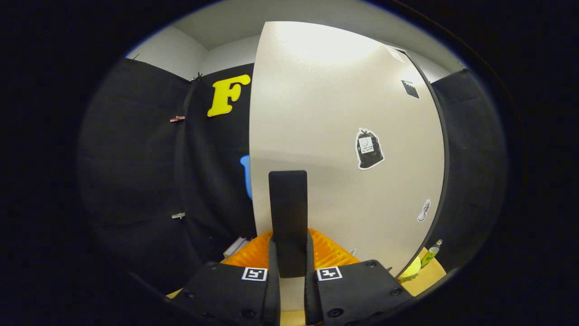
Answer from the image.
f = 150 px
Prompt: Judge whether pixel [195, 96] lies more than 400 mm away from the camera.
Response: yep

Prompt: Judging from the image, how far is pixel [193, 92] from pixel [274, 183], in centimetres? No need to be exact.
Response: 118 cm

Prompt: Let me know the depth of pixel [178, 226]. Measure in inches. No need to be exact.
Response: 25 in

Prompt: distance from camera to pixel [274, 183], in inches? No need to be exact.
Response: 5 in

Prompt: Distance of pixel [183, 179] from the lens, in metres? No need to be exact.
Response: 0.73 m

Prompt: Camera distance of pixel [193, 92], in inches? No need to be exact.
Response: 31 in

